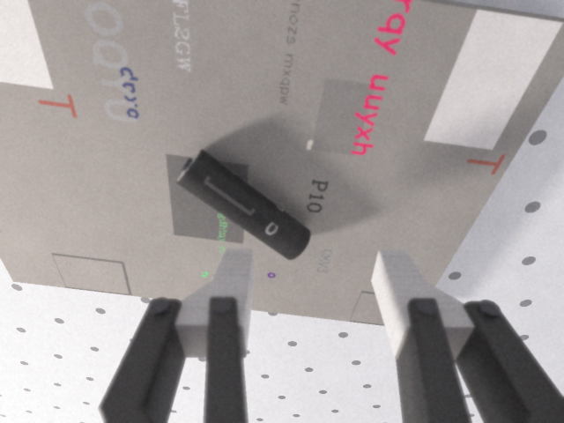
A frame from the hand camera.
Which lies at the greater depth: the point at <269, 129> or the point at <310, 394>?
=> the point at <310, 394>
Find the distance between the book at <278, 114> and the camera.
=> 0.101 m
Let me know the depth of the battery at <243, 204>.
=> 0.106 m
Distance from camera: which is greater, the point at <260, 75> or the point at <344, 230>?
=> the point at <344, 230>
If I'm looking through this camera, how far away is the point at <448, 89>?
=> 0.094 m
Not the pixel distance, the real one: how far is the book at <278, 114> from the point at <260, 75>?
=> 0.013 m
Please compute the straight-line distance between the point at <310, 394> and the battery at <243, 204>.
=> 0.196 m
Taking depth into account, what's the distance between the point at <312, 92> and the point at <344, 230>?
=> 0.056 m
